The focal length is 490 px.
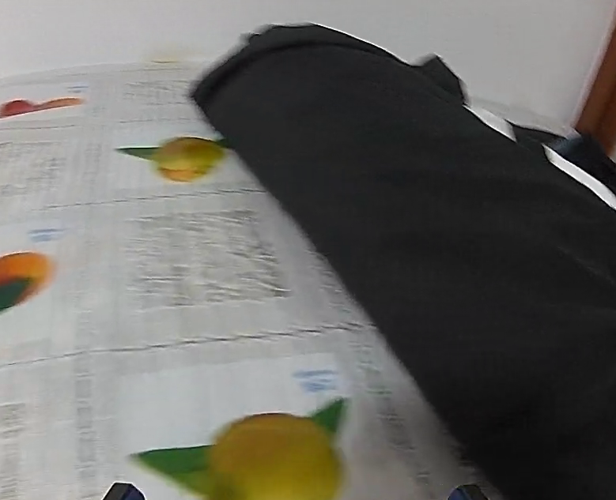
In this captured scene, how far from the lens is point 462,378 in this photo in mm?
180

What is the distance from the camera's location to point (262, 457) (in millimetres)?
160

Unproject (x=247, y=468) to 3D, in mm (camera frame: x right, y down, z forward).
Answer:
(-21, 75, 156)

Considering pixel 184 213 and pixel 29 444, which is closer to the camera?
pixel 29 444

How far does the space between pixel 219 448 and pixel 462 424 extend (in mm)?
95

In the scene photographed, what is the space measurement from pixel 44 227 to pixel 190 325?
11.9 cm

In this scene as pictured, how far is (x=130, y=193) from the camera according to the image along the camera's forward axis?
0.951ft

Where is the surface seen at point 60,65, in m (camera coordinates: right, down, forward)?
(-0.260, -0.216, 0.458)

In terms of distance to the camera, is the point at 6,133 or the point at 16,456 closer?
the point at 16,456

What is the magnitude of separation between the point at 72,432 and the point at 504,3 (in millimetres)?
670

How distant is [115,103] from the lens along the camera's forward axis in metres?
0.396

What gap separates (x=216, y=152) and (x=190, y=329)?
0.561 ft

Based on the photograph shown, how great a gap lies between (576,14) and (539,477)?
0.700 meters

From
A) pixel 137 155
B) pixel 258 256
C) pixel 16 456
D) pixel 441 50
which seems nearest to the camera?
pixel 16 456

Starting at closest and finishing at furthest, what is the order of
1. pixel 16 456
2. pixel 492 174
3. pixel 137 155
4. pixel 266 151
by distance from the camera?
pixel 16 456 < pixel 492 174 < pixel 266 151 < pixel 137 155

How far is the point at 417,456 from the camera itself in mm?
170

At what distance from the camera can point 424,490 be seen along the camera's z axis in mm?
158

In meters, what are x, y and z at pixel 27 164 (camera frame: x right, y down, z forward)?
(-0.195, -0.071, 0.303)

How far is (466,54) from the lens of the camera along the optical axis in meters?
0.600

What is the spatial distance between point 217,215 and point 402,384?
14.8cm

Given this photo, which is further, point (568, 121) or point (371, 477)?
point (568, 121)

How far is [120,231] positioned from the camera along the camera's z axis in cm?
25.8

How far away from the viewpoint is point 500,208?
0.215 metres
